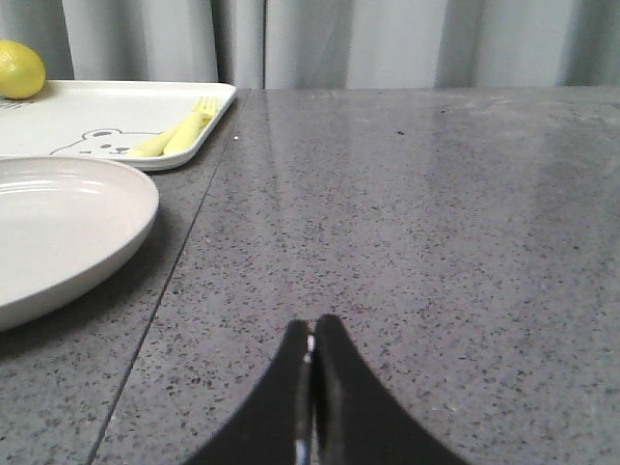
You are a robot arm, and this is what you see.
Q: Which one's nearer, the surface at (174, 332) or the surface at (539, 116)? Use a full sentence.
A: Of the surface at (174, 332) and the surface at (539, 116), the lower depth value goes to the surface at (174, 332).
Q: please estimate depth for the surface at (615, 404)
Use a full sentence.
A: The distance between the lens and the surface at (615, 404) is 20.7 cm.
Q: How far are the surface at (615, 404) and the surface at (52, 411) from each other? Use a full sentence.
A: Between the surface at (615, 404) and the surface at (52, 411), the distance is 22.1 cm.
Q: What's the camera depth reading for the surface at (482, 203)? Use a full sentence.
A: The surface at (482, 203) is at a depth of 37.0 cm.
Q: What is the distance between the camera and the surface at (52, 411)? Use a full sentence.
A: The surface at (52, 411) has a depth from the camera of 20.3 cm.
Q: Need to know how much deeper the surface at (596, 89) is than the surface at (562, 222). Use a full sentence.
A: The surface at (596, 89) is more remote from the camera than the surface at (562, 222) by 33.8 cm.
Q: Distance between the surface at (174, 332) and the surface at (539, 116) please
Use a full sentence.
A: The actual distance between the surface at (174, 332) and the surface at (539, 116) is close to 48.9 cm.
